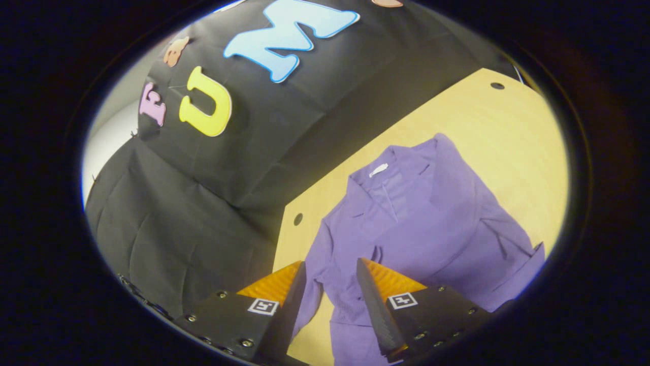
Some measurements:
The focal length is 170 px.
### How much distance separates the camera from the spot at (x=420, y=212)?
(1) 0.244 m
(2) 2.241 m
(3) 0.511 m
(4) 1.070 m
1

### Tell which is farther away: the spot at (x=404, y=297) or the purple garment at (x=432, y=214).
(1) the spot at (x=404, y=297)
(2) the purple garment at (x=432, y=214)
2

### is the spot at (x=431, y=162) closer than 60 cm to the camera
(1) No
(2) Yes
2

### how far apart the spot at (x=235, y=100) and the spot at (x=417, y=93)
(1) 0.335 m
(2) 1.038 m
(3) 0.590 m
3

